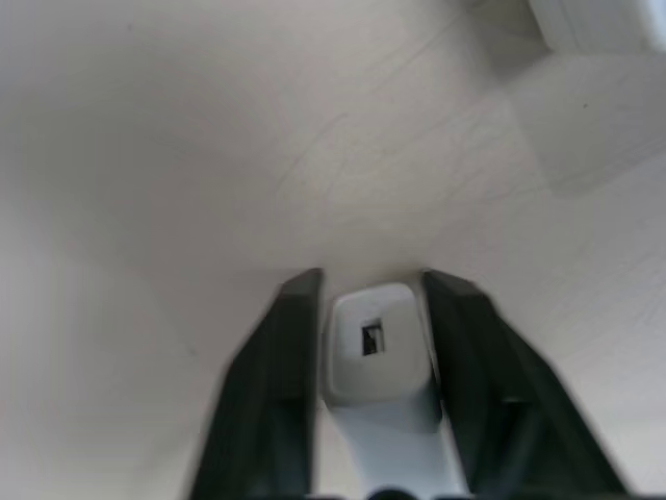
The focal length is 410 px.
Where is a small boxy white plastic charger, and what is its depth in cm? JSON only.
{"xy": [375, 350], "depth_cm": 9.3}
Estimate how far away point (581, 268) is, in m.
0.102
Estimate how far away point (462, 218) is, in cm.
9.5
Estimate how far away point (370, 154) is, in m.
0.088
